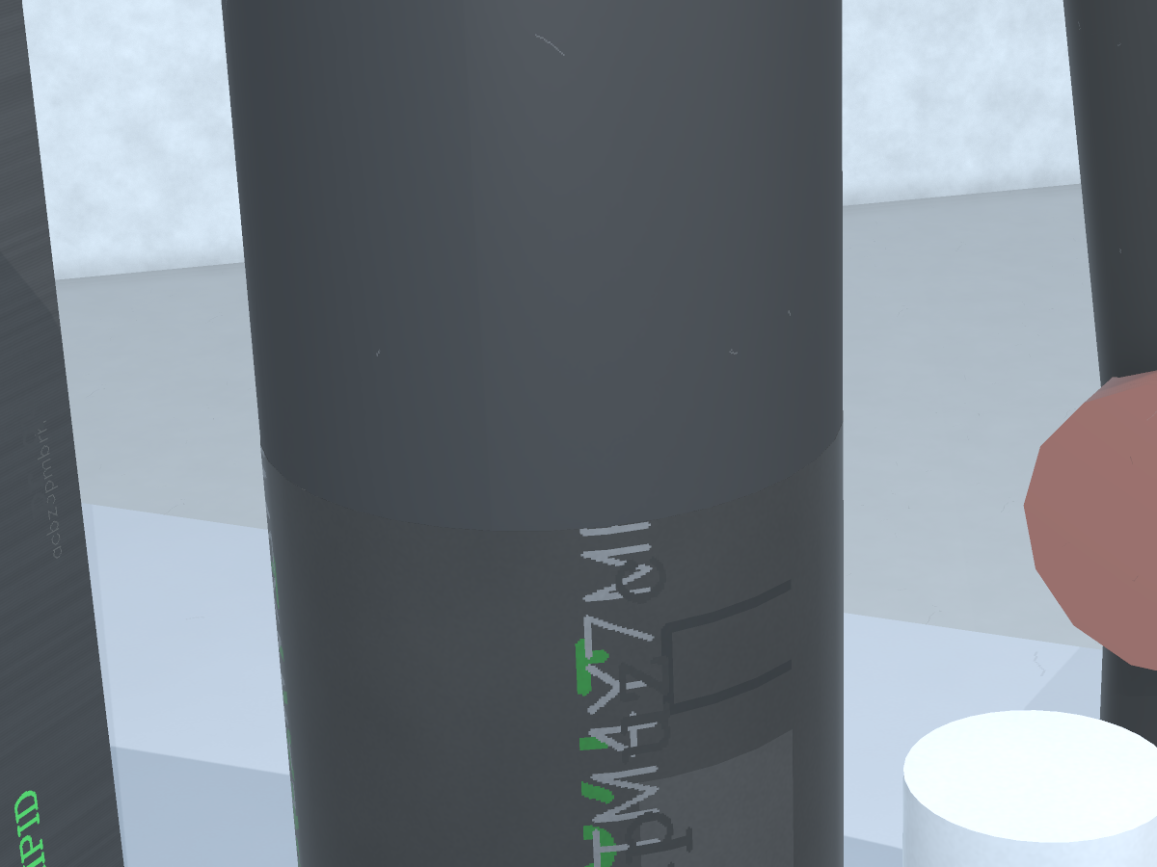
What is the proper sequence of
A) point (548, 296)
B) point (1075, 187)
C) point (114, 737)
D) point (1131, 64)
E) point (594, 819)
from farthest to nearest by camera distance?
point (1075, 187) → point (114, 737) → point (1131, 64) → point (594, 819) → point (548, 296)

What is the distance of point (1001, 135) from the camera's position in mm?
3845

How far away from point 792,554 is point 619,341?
48 mm

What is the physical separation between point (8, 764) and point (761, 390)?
0.588ft

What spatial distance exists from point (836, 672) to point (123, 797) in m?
0.26

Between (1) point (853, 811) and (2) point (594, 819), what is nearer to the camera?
(2) point (594, 819)

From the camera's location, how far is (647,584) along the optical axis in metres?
0.36

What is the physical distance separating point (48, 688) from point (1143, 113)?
219 mm

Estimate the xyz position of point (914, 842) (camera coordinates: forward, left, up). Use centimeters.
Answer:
(28.9, -3.7, -4.5)

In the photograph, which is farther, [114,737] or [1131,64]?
[114,737]

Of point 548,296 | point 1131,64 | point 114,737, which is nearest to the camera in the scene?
point 548,296

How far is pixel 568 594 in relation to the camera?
359 millimetres

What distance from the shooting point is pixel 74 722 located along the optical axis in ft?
1.59

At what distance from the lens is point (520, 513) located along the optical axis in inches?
13.97

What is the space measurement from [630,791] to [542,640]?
2.7cm

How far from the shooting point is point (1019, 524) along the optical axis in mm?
2749

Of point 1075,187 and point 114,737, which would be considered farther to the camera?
point 1075,187

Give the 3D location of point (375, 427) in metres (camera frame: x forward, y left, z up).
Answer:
(0.357, 0.028, 0.001)

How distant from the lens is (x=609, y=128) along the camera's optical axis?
336mm

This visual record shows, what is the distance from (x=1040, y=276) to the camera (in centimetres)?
350.0

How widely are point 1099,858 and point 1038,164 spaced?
3.67m

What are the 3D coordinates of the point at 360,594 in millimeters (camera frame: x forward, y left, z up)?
(370, 31, -23)

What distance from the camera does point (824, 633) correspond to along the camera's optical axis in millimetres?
389
